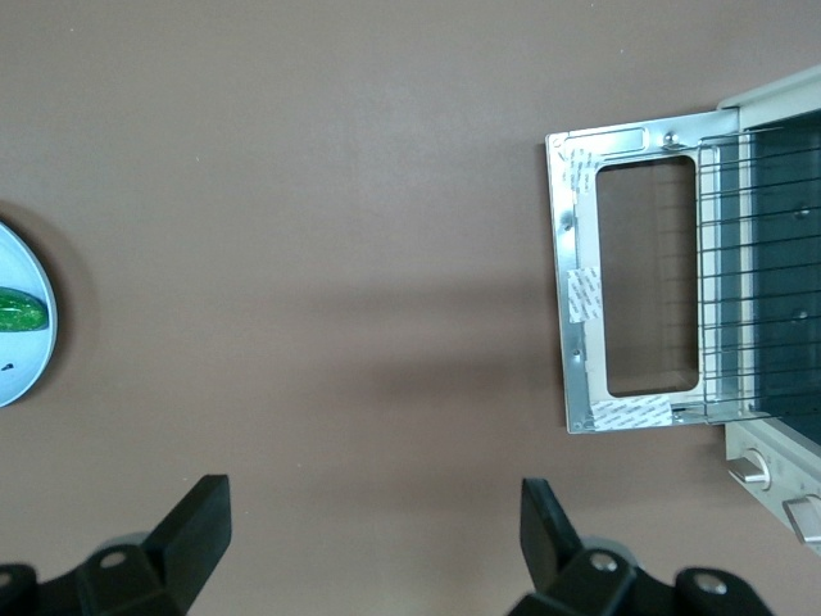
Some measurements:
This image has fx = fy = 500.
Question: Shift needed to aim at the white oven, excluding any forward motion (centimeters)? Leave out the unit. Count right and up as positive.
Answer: (+27.1, +10.0)

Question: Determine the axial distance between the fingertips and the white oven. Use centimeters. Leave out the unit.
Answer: 34.2

